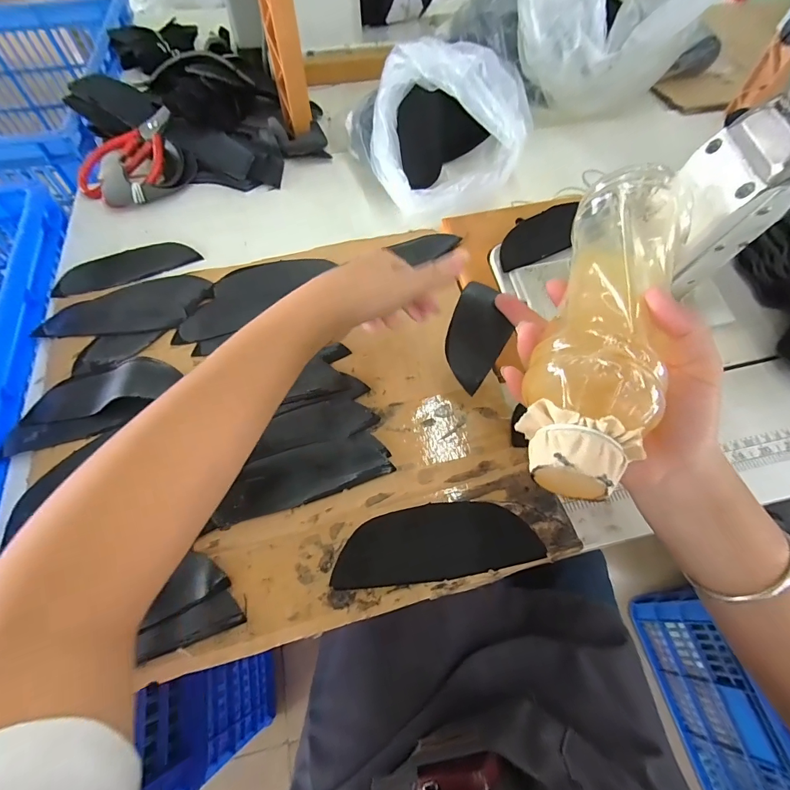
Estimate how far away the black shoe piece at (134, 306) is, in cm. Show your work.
Edge pixels: (38, 328), (209, 295)
True span ~ 17.1 cm
Span in pixels = sqrt((209 - 38)**2 + (328 - 295)**2) = 174 px
Focal length ~ 390 px
Depth = focal length * true span / span in pixels = 390 * 17.1 / 174 = 38.3 cm
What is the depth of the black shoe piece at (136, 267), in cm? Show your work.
Edge pixels: (52, 290), (197, 251)
True span ~ 16.3 cm
Span in pixels = sqrt((197 - 52)**2 + (290 - 251)**2) = 150 px
Depth = focal length * true span / span in pixels = 390 * 16.3 / 150 = 42.4 cm
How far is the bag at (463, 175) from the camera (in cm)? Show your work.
Edge pixels: (346, 123), (533, 122)
True span ~ 20.7 cm
Span in pixels = sqrt((533 - 346)**2 + (123 - 122)**2) = 187 px
Depth = focal length * true span / span in pixels = 390 * 20.7 / 187 = 43.2 cm
